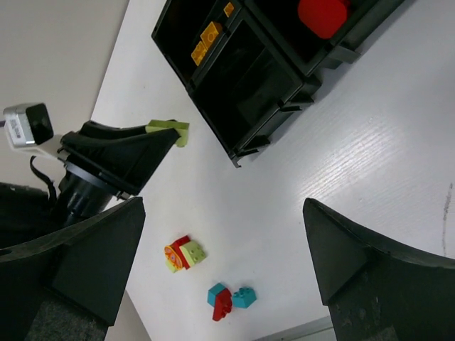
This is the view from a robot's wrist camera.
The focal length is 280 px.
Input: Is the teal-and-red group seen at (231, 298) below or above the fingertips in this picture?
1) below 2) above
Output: 1
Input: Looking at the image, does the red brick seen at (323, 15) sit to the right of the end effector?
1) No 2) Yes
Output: 2
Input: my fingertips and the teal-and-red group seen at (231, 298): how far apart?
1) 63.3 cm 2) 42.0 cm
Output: 2
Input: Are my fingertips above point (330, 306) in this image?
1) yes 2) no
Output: 1
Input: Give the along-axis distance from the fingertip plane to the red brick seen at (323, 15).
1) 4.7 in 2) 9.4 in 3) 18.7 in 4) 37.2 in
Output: 2
